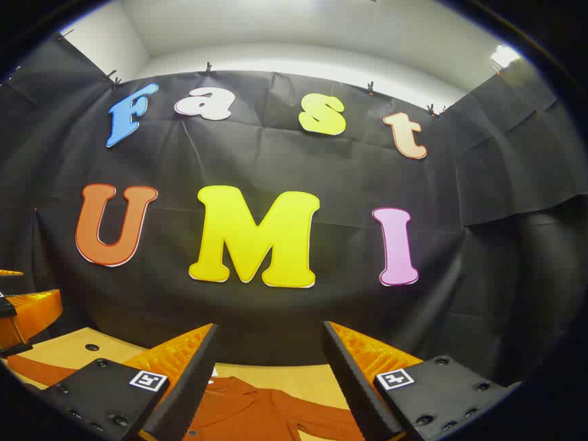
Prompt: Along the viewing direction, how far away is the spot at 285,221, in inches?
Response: 25.8 in

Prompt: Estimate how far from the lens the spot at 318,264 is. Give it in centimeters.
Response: 64.3 cm

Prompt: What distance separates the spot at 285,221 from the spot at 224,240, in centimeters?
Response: 19.3 cm

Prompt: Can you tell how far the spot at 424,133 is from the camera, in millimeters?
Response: 901 mm

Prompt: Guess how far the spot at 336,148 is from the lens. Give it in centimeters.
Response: 80.2 cm

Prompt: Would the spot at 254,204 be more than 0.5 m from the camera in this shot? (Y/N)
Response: Y

